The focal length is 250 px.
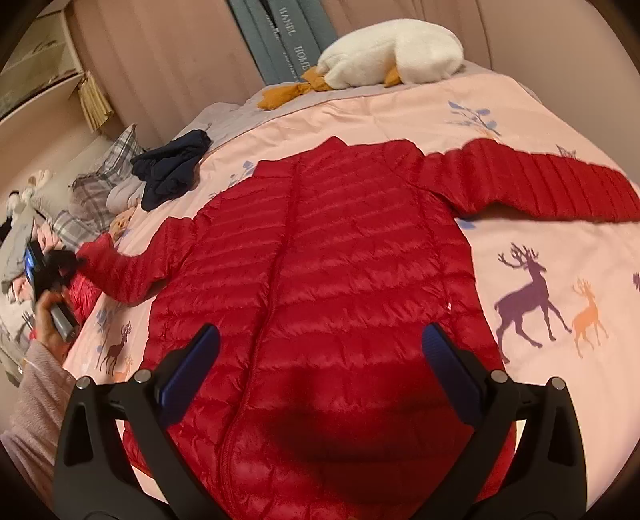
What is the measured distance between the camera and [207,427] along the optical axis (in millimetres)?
151

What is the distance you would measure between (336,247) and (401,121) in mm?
418

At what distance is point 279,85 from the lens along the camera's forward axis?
3.485 ft

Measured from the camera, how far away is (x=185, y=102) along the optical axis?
3.654 ft

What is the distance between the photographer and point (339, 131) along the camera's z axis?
55.6cm

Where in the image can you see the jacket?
(320, 299)

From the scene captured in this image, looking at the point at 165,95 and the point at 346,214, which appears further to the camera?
the point at 165,95

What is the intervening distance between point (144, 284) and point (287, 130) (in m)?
0.509

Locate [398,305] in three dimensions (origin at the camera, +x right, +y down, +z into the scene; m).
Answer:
(0.065, 0.043, 0.195)

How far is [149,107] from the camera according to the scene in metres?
1.074

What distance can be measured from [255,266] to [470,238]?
0.250 m

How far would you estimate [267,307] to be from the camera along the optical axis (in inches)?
9.36

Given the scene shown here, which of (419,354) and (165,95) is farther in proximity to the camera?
(165,95)

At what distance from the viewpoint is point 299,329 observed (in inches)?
8.14

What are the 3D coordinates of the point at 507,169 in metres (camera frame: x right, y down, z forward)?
(0.242, -0.111, 0.237)

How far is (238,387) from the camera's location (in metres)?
0.175

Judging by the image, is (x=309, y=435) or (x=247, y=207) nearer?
(x=309, y=435)

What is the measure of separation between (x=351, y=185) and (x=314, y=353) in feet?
0.774
